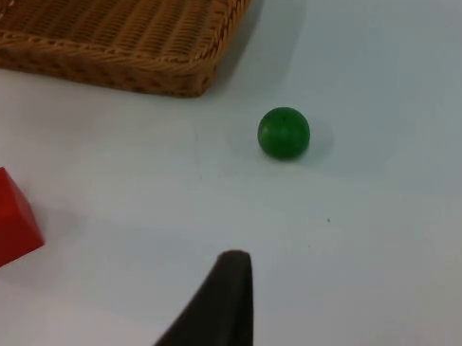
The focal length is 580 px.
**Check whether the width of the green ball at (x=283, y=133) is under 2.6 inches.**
yes

